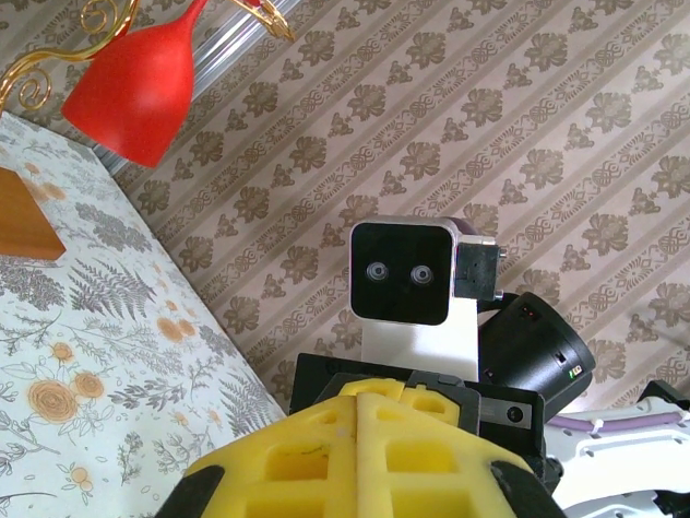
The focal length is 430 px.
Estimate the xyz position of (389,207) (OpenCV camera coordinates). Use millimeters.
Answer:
(75, -88, 721)

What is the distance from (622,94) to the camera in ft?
2.227

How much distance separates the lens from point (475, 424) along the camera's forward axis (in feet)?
0.426

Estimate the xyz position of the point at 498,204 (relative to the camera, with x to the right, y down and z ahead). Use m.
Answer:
(0.251, -0.088, 0.693)

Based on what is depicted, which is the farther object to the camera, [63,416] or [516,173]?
[516,173]

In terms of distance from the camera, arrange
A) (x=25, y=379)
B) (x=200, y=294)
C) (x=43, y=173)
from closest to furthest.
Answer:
1. (x=25, y=379)
2. (x=43, y=173)
3. (x=200, y=294)

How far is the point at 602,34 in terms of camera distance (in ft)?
2.270

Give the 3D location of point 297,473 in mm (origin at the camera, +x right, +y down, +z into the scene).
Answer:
(-8, 37, 72)

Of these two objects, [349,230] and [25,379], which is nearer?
[25,379]

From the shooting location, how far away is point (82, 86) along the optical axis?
33.1 centimetres

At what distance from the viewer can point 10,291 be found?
38.6cm

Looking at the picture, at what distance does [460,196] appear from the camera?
0.703 metres

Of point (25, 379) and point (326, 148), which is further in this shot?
point (326, 148)

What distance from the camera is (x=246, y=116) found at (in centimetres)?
77.8

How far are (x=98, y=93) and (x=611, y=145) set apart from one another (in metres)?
0.712

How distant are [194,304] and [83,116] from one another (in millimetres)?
389

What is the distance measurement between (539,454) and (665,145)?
2.320 feet

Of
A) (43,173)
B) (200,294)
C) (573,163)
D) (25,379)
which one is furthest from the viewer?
(200,294)

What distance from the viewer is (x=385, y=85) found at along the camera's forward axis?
0.740 meters

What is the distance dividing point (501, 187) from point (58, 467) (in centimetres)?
66.2

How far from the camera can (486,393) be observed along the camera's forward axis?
0.567ft

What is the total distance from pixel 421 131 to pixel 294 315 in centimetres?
38.2

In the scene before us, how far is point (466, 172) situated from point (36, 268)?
23.83 inches
